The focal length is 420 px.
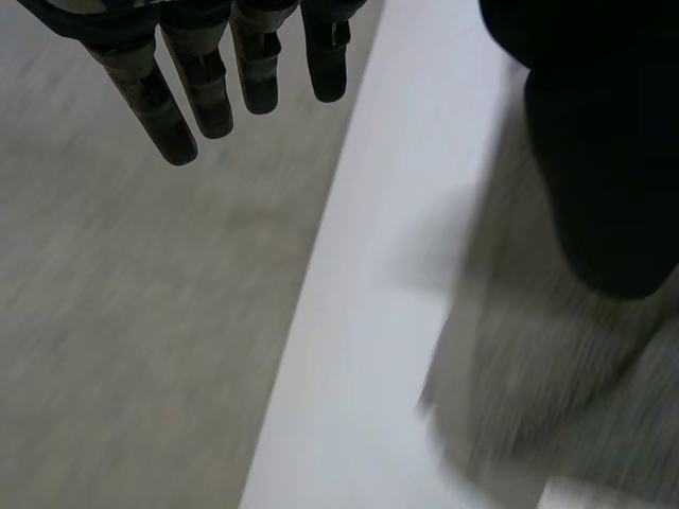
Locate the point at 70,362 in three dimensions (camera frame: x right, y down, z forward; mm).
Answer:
(-313, 121, 479)

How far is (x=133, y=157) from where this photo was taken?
0.499 m

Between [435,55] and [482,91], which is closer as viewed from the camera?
[482,91]

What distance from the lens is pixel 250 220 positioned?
552mm

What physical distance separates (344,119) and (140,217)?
0.305m

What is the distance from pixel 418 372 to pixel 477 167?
0.450ft

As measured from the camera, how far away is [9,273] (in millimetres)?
458

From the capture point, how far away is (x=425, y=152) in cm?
34.3

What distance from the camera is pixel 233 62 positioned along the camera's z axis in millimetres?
538

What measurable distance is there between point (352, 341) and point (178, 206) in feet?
0.977

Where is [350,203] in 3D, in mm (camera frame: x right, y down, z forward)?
(12, -64, 484)

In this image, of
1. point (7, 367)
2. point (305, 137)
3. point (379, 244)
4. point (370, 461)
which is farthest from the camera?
point (305, 137)

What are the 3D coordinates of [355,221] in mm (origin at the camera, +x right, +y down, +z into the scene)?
(17, -40, 450)

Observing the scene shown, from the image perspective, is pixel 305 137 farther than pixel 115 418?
Yes

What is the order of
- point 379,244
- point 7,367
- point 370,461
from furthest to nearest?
point 7,367 > point 379,244 > point 370,461

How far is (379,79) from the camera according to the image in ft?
1.735

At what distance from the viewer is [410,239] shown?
323mm

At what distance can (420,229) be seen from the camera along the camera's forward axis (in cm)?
31.2

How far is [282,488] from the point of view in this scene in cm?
41.8

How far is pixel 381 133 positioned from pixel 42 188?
386mm

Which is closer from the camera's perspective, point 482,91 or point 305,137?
point 482,91

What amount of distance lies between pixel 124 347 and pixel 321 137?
37.4 centimetres

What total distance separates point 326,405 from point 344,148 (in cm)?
35.6
